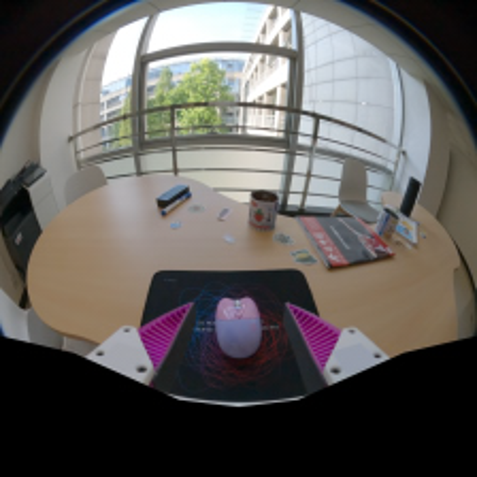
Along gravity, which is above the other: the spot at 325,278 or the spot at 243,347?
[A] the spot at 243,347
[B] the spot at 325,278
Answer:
[A]
